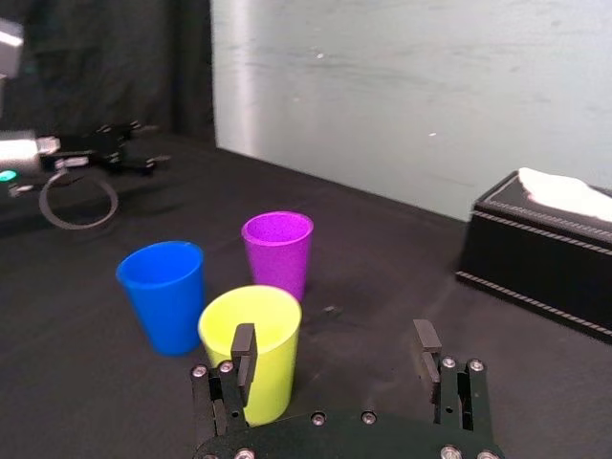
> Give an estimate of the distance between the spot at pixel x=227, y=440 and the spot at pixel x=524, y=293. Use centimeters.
about 34 cm
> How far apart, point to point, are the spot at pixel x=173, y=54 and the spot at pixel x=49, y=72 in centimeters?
about 28 cm
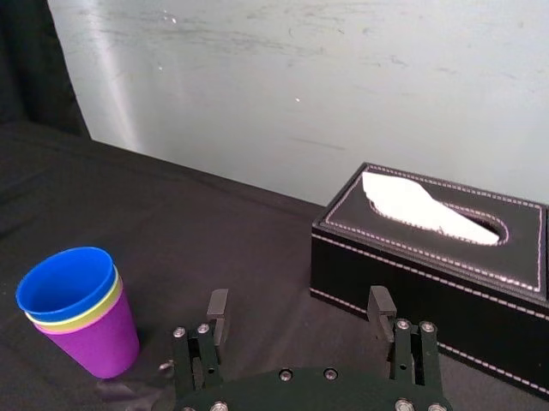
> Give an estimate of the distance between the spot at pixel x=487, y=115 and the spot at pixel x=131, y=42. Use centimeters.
about 83 cm
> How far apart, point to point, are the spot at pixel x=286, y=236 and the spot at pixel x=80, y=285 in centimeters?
about 23 cm
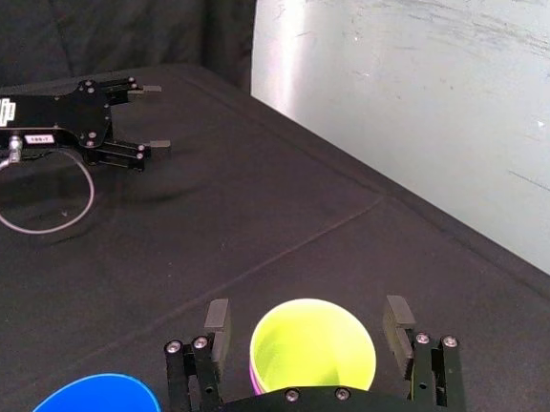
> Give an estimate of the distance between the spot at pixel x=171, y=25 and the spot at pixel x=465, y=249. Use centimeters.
about 69 cm
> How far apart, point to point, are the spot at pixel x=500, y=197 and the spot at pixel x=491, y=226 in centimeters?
about 6 cm
